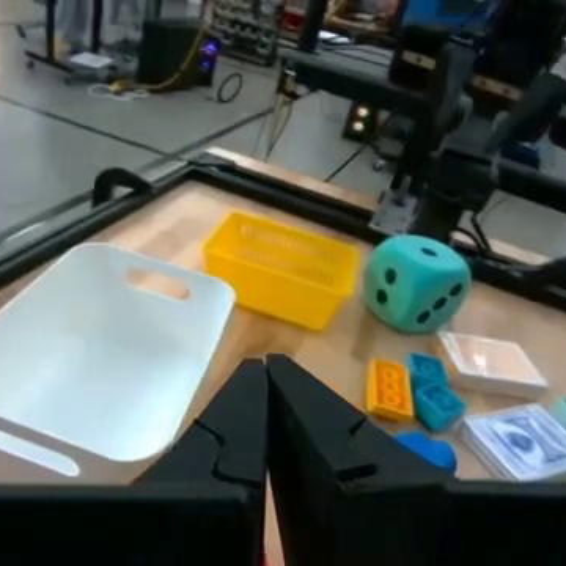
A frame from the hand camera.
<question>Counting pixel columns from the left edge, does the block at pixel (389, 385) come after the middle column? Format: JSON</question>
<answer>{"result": "yes"}</answer>
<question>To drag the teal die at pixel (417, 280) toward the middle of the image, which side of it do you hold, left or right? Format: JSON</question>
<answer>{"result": "left"}</answer>
